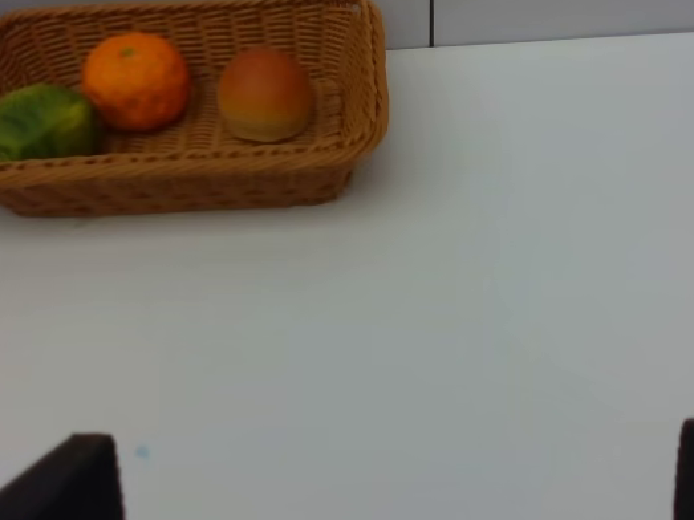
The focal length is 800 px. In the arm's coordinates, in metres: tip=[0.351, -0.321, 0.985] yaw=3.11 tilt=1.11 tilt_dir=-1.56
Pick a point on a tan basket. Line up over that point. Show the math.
Tan basket: pixel (173, 179)
Spot straight below the gripper: below the picture
Offset right in the picture ~ -0.146 m
Offset up in the picture ~ 0.320 m
Picture right, in the arm's axes = (cos(yaw), sin(yaw)) = (cos(3.11), sin(3.11)) = (-1.000, 0.032)
Picture up, in the arm's axes = (-sin(yaw), cos(yaw)) = (-0.032, -1.000)
Move = offset right * picture right + offset up * picture up = -0.146 * (-1.000, 0.032) + 0.320 * (-0.032, -1.000) = (0.136, -0.325) m
Target = tip + move = (0.351, -0.321) + (0.136, -0.325) = (0.487, -0.646) m
Length of the move = sqrt(0.136**2 + (-0.325)**2) = 0.352 m
Lined up to begin with (within 0.02 m)? 0.352 >= 0.02, so no
